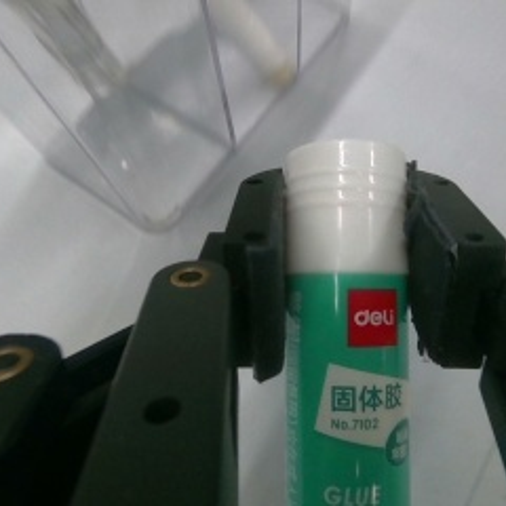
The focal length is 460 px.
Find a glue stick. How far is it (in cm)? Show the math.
Location: (344, 173)
Opposite edges: (288, 323), (406, 322)
Apparent span = √((406 - 288)² + (323 - 322)²) = 118 px
Real span ≈ 2.1 cm
Depth = focal length · real span / apparent span = 460 · 2.1 / 118 = 8.2 cm
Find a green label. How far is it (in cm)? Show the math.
Location: (346, 321)
Opposite edges: (287, 390), (407, 390)
Apparent span = 407 - 287 = 120 px
Real span ≈ 2.1 cm
Depth = focal length · real span / apparent span = 460 · 2.1 / 120 = 8.1 cm
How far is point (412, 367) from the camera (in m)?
0.143
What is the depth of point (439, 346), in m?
0.083
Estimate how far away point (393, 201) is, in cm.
8.6
